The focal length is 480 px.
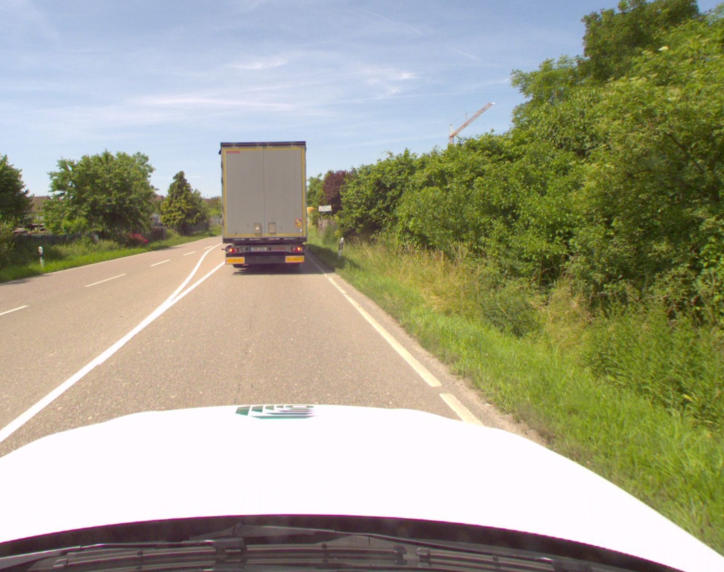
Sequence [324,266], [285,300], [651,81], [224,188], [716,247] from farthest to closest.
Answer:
1. [324,266]
2. [224,188]
3. [285,300]
4. [651,81]
5. [716,247]

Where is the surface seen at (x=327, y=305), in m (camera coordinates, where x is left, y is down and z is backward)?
(0.70, 0.33, -8.98)

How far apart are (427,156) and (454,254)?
13.8 metres

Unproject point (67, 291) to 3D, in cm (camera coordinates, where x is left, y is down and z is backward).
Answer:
(710, 19, -1055)

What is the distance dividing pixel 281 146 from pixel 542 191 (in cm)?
687

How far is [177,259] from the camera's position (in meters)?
20.3

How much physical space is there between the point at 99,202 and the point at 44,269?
13.9 metres

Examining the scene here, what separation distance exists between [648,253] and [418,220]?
19.6 feet

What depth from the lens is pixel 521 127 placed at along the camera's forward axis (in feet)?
49.5

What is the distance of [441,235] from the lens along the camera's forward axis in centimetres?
1220

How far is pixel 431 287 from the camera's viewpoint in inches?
422

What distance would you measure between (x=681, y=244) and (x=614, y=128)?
1.62 m

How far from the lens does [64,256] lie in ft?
69.5

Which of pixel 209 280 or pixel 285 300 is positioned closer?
pixel 285 300

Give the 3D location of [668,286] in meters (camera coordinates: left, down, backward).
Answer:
(-3.60, -0.05, -6.73)

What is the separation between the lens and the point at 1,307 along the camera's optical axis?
830cm

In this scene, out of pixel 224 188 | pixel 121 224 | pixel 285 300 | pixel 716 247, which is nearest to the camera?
pixel 716 247

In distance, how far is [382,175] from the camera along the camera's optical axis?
19.8 metres

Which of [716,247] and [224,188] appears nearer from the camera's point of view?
[716,247]

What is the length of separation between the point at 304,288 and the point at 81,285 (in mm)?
5957

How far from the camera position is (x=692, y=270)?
6.86 meters

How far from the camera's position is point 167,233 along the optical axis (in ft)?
154
